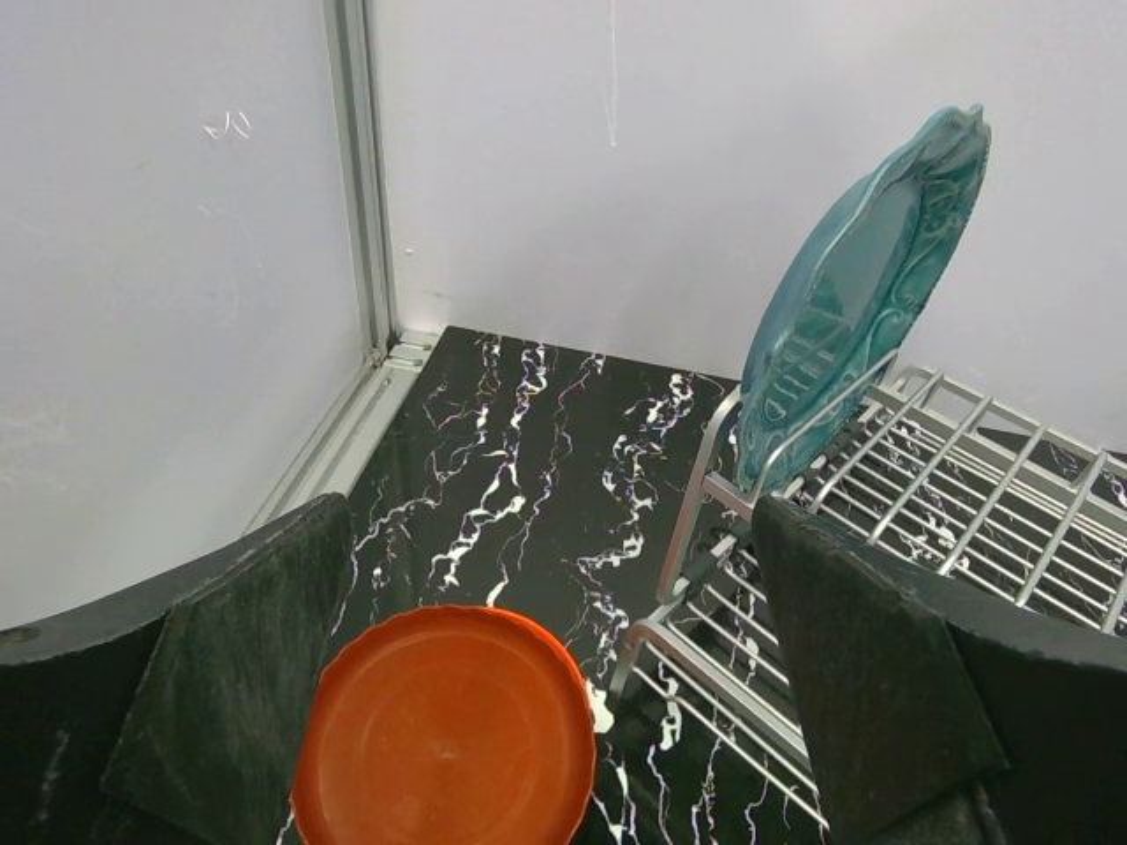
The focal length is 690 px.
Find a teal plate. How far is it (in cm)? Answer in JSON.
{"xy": [858, 282], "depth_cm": 35.1}
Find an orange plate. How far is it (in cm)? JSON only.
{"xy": [451, 734], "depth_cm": 42.2}
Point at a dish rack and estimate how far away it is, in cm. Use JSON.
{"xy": [934, 511], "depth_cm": 63.0}
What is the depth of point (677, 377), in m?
0.76
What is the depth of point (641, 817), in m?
0.42
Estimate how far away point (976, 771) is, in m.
0.07
